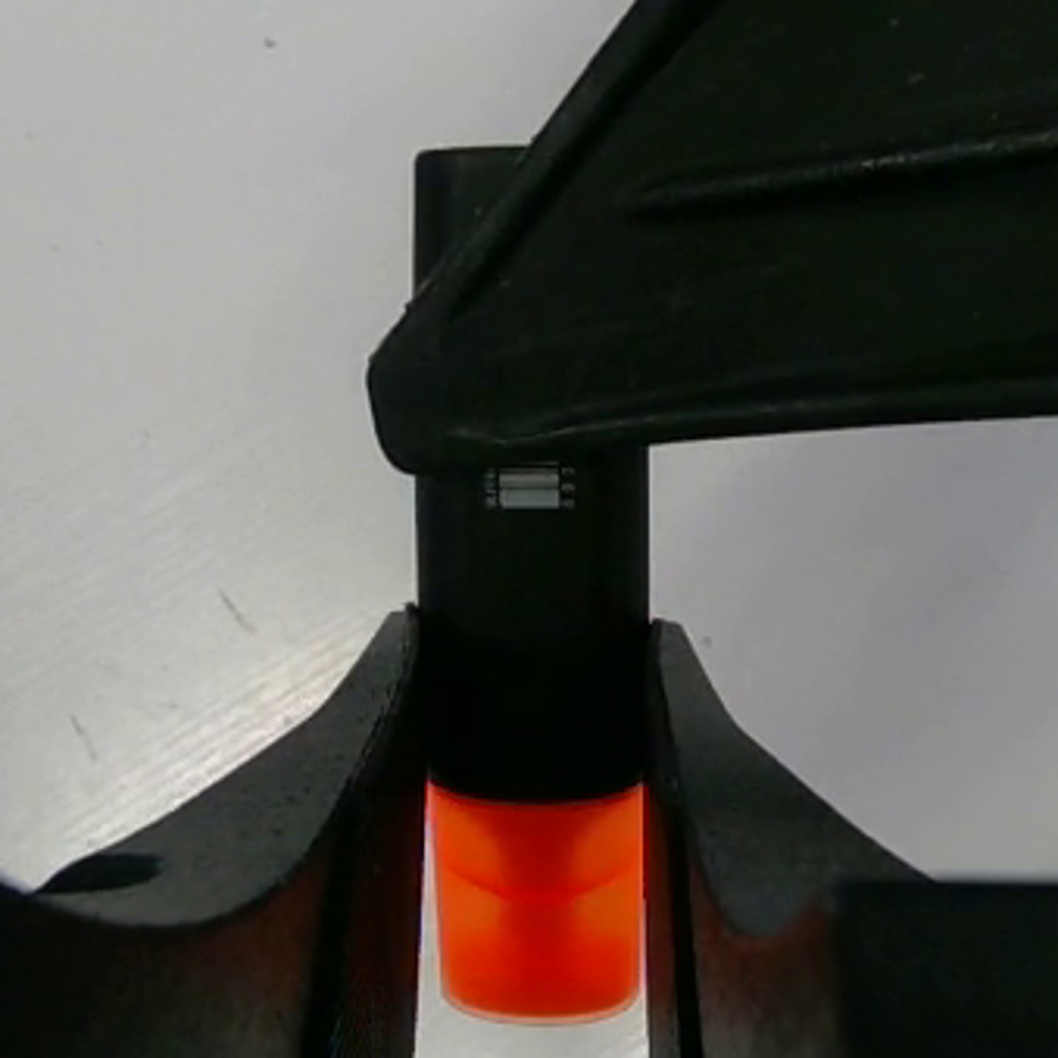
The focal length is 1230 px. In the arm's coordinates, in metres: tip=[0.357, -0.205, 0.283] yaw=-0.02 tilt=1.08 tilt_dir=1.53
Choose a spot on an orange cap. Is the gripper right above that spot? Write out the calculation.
Orange cap: at (532, 903)
Where the gripper would land: (546, 639)
Error right in the image: about -0.001 m
Error up in the image: about -0.031 m
Image right, in the arm's axes = (cos(yaw), sin(yaw)) = (cos(-0.02), sin(-0.02)) = (1.000, -0.020)
Image up, in the arm's axes = (-sin(yaw), cos(yaw)) = (0.020, 1.000)
Move = error right * image right + error up * image up = -0.001 * (1.000, -0.020) + (-0.031) * (0.020, 1.000) = (-0.002, -0.031) m
New position = tip + move = (0.357, -0.205) + (-0.002, -0.031) = (0.355, -0.236) m
Length of the move = sqrt((-0.002)^2 + (-0.031)^2) = 0.031 m
Lined up (within 0.02 m)? 0.031 >= 0.02, so no
